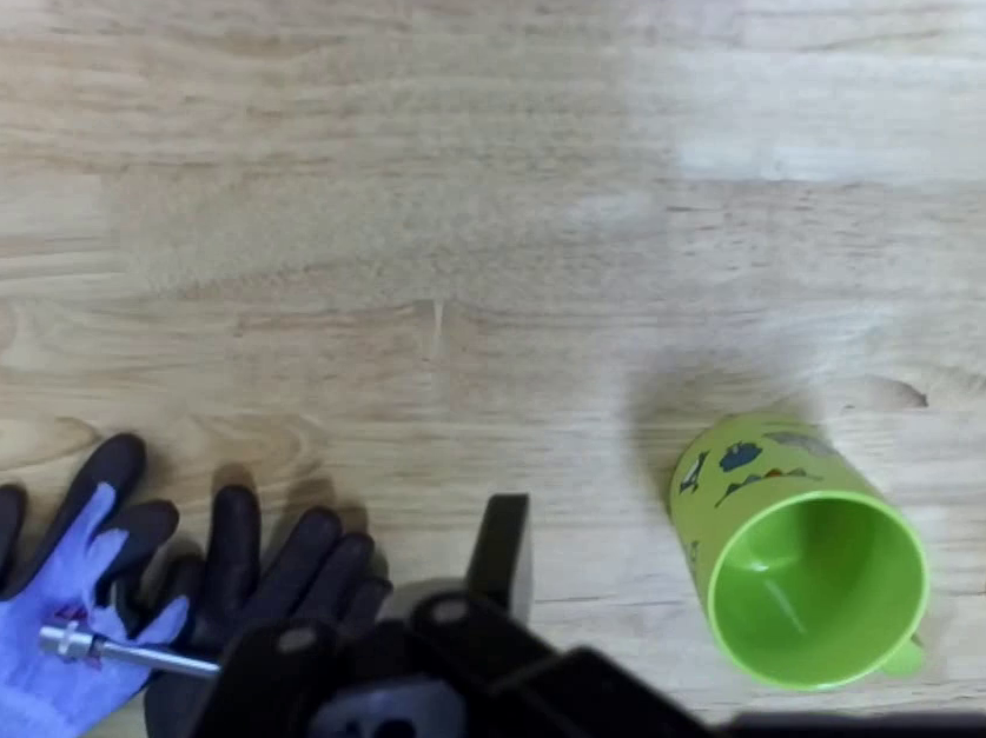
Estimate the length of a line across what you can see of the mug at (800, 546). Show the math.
Real size ~ 12.1 cm
Edges: (752, 412), (850, 682)
Apparent size = sqrt((850 - 752)**2 + (682 - 412)**2) = 287 px
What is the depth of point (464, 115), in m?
0.35
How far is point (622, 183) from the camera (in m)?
0.36
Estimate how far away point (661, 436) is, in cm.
39.9
